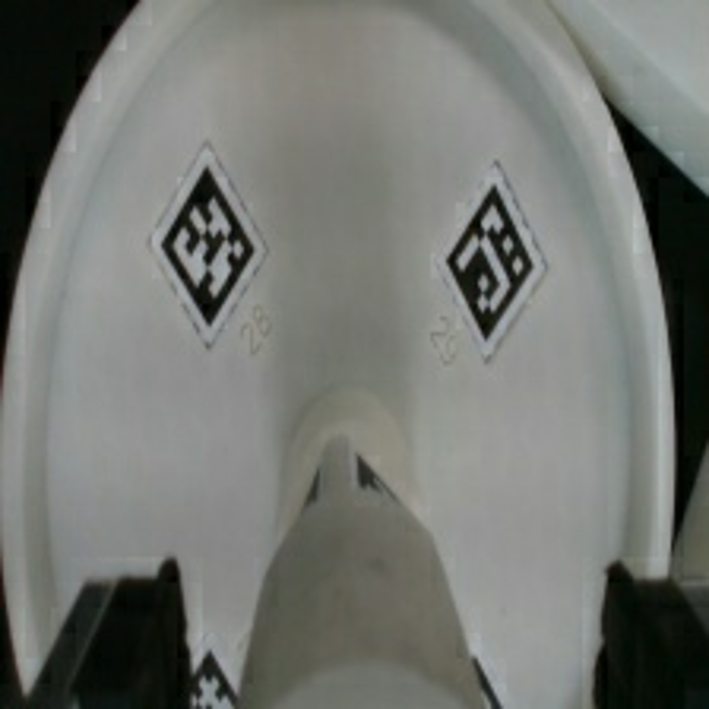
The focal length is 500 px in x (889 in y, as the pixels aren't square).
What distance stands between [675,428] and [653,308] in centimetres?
3.5

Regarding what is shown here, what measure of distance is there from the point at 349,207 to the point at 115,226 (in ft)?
0.23

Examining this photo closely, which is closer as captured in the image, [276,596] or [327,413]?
[276,596]

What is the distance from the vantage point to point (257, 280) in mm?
153

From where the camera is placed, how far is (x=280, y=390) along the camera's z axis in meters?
0.16

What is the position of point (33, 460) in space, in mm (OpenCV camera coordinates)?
(-96, 19, 147)

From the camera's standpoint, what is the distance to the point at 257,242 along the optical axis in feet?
0.50

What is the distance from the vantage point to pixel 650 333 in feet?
0.50

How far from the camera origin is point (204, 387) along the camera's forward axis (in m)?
0.15

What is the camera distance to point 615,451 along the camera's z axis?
0.541 feet

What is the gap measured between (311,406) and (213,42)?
6.7 centimetres

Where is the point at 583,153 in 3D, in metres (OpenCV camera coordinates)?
(0.068, -0.033, 0.151)

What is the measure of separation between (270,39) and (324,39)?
0.02m

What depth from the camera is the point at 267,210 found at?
0.497 ft

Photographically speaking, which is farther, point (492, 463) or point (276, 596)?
point (492, 463)

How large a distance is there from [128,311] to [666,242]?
17.1 centimetres

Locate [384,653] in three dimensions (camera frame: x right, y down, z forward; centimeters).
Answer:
(0.3, 2.1, 6.3)

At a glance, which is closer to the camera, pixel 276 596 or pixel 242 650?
pixel 276 596

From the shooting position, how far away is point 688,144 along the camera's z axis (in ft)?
0.49

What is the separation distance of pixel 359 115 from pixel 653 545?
0.12m

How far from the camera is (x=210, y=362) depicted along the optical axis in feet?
0.51
